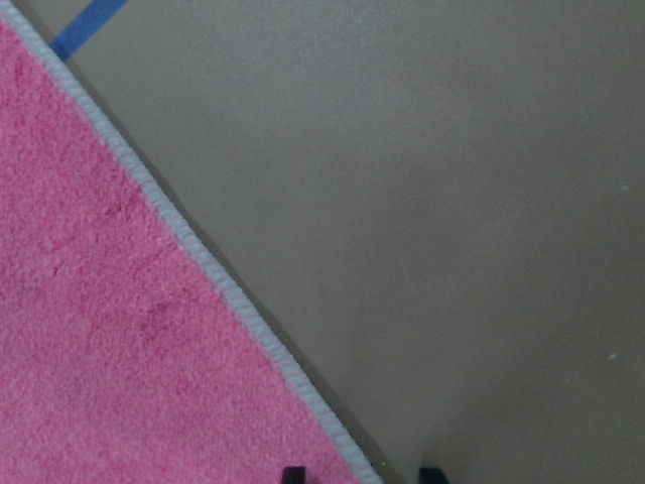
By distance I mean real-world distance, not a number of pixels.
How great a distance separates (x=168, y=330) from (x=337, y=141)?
8.9 cm

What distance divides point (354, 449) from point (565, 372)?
0.236 feet

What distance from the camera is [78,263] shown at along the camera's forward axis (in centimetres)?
17.2

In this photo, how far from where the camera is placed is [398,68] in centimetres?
15.4

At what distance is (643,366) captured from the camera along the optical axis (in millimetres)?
141

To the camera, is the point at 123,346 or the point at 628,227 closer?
the point at 628,227

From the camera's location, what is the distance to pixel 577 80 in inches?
5.70

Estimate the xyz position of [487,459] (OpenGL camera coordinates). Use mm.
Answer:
(53, -70, -149)

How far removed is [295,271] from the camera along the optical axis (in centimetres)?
16.0

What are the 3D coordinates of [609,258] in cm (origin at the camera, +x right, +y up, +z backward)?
(8.8, -0.5, -14.3)

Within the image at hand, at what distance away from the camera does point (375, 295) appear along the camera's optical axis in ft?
0.51

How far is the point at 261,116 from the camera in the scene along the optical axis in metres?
0.16

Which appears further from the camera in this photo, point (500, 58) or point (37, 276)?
point (37, 276)

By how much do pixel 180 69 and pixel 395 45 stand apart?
7.6 cm

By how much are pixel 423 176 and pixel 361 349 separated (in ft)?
0.20

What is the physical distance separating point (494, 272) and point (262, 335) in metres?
0.08

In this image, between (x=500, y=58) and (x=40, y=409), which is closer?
(x=500, y=58)

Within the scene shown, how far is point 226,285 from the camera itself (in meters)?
0.16

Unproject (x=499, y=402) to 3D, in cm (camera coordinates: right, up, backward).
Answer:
(5.7, -5.2, -14.9)

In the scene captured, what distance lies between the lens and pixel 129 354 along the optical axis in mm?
170

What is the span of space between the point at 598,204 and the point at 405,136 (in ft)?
0.21
